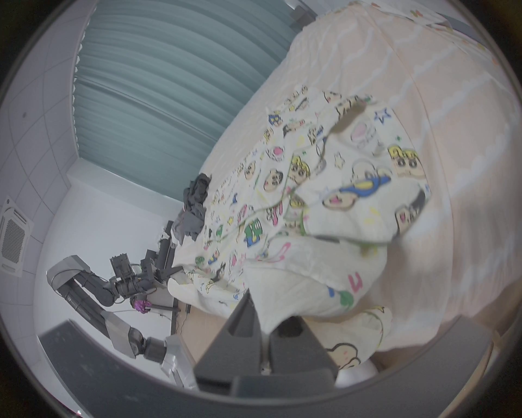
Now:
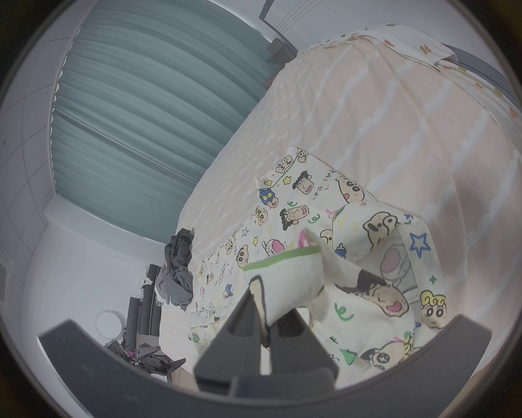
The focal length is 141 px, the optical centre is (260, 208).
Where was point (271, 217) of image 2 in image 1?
[276, 133]
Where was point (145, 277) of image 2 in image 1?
[163, 232]
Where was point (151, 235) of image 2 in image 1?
[171, 193]
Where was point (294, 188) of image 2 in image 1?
[296, 110]
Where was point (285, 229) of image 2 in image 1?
[284, 136]
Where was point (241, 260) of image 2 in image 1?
[248, 173]
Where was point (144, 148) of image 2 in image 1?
[168, 108]
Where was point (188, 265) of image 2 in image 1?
[203, 203]
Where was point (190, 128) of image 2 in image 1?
[213, 88]
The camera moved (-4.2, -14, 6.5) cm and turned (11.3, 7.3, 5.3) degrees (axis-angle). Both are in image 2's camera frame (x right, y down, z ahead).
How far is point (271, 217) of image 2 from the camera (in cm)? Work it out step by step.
Same point in image 1: (276, 133)
Lens distortion: too large to triangulate
Depth by eye ~ 29.4 cm
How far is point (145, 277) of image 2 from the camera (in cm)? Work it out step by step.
Same point in image 1: (163, 232)
Lens distortion: too large to triangulate
Depth by eye ~ 182.1 cm
